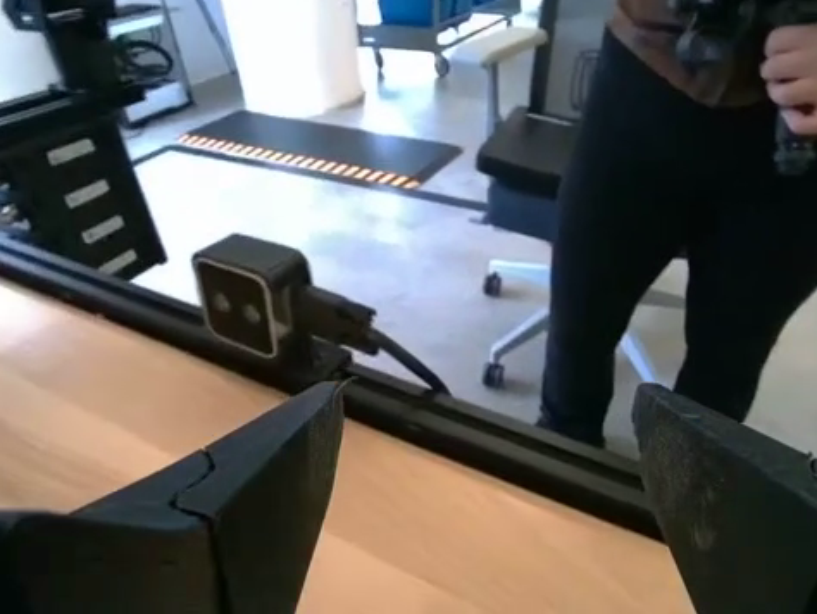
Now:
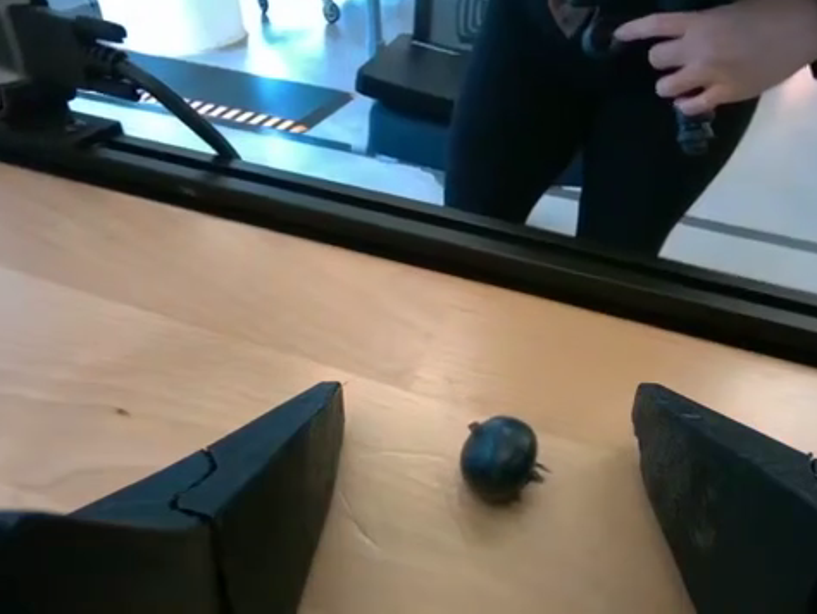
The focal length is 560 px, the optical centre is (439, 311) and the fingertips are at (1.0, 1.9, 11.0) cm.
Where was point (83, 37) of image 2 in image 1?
[342, 314]
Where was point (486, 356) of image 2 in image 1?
out of view
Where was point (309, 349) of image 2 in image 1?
out of view
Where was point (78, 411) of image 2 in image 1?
out of view
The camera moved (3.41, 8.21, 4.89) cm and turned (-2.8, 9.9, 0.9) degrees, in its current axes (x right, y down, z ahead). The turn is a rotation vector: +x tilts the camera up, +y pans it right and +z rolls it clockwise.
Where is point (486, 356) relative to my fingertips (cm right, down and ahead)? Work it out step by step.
Match in image 1: out of view, so can't triangulate
Depth by eye: about 14.1 cm
Right of the camera = (x - centre x) * depth / focal length = (486 - 439) * 14.1 / 560 = 1.2 cm
Down from the camera = (y - centre y) * depth / focal length = (356 - 311) * 14.1 / 560 = 1.1 cm
Offset = (right, down, depth) - fingertips = (1.2, 1.1, 14.1) - (1.0, 1.9, 11.0) = (0.2, -0.8, 3.1) cm
Between the fingers? no
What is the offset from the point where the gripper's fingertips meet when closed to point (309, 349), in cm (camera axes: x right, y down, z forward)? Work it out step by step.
Match in image 1: out of view, so can't triangulate
Depth by eye: about 13.8 cm
Right of the camera = (x - centre x) * depth / focal length = (309 - 439) * 13.8 / 560 = -3.2 cm
Down from the camera = (y - centre y) * depth / focal length = (349 - 311) * 13.8 / 560 = 0.9 cm
Offset = (right, down, depth) - fingertips = (-3.2, 0.9, 13.8) - (1.0, 1.9, 11.0) = (-4.2, -1.0, 2.8) cm
Between the fingers? no
